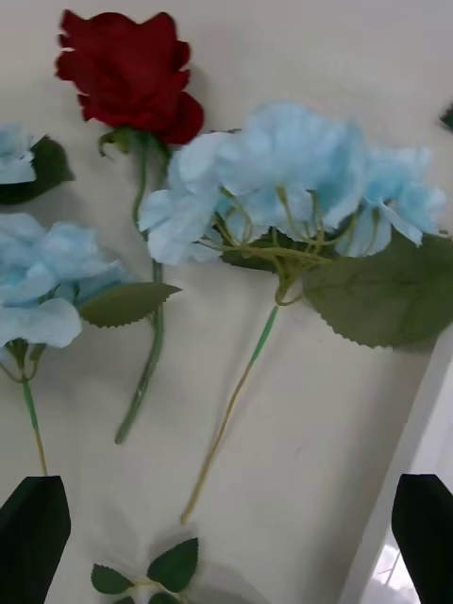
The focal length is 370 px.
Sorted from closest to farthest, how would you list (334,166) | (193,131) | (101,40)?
1. (334,166)
2. (101,40)
3. (193,131)

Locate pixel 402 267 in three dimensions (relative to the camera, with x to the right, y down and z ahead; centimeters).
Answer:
(11.9, -2.3, 24.2)

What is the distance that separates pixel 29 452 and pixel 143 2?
376mm

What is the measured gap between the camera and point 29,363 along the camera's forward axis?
0.318m

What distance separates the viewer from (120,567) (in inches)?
12.45

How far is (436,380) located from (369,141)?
158 mm

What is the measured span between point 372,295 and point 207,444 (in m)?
0.166

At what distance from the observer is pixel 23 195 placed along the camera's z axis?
0.301 meters

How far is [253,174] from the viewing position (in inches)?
6.89

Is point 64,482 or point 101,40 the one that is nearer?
point 101,40

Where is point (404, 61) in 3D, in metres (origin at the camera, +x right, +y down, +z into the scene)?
(0.116, -0.154, 0.233)

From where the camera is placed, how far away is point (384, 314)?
0.249 metres

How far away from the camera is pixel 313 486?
10.68 inches

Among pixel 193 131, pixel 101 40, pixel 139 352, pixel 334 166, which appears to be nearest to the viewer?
pixel 334 166

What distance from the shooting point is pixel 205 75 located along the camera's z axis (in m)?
0.263

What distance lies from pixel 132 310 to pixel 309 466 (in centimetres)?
17.3

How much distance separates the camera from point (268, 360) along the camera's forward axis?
0.888 ft

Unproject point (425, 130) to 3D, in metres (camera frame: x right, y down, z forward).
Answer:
(0.130, -0.110, 0.234)

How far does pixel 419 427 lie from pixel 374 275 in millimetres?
99

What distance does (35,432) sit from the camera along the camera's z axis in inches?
12.52

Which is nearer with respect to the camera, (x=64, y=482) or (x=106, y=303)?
(x=106, y=303)

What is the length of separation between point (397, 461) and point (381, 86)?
246 millimetres

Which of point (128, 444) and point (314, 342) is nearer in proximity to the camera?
point (314, 342)
